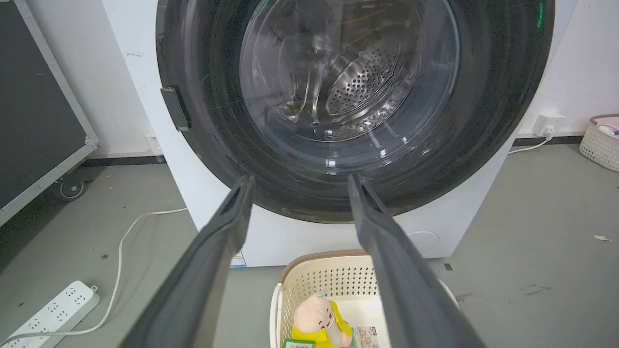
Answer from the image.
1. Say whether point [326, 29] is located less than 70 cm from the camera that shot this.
yes
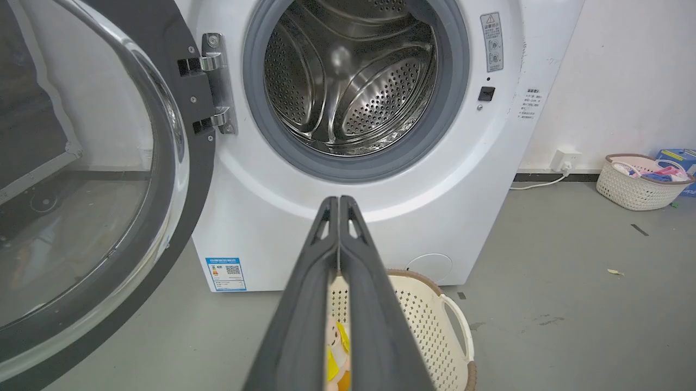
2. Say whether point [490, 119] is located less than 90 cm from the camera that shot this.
yes
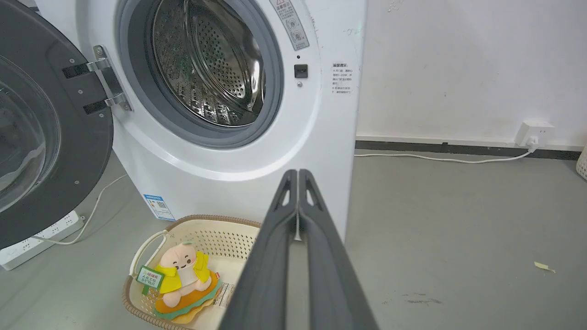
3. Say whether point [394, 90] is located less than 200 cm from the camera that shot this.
yes
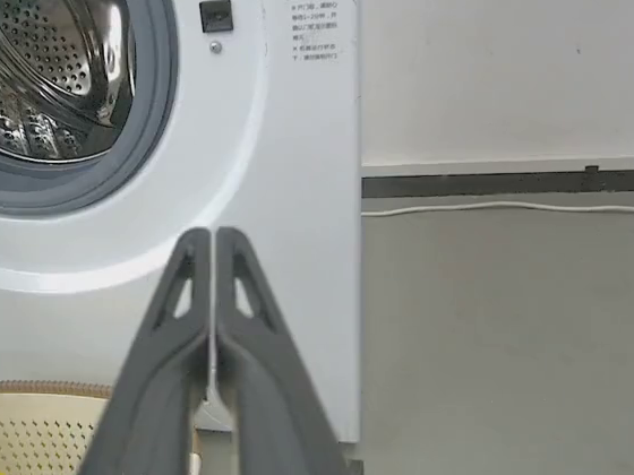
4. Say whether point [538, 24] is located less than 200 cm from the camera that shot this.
yes
